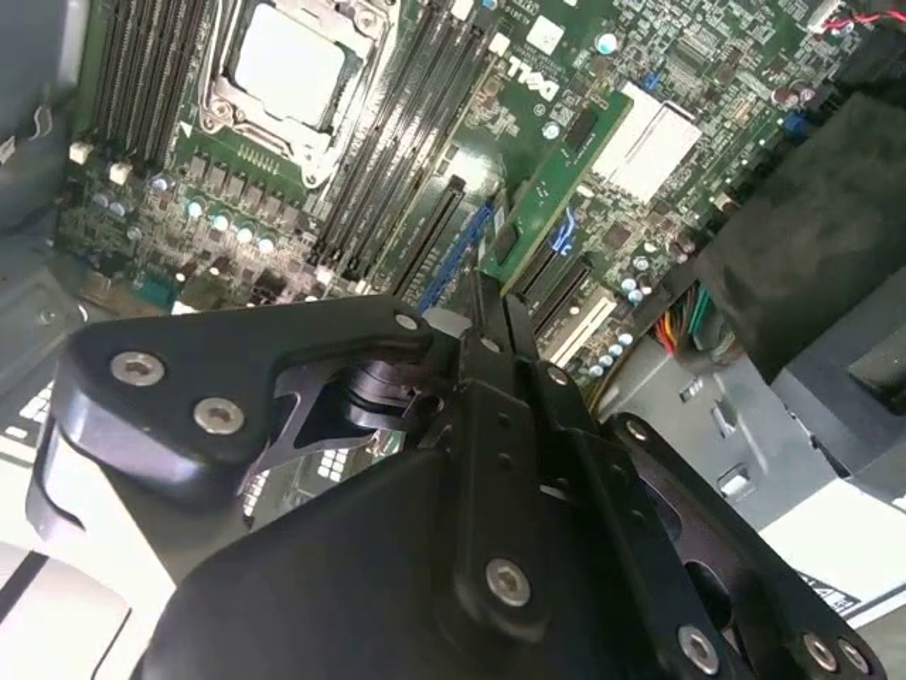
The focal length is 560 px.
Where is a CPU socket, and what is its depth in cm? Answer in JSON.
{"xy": [293, 67], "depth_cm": 25.6}
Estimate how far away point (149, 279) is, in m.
0.33
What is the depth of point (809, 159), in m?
0.23
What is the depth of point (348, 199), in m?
0.29
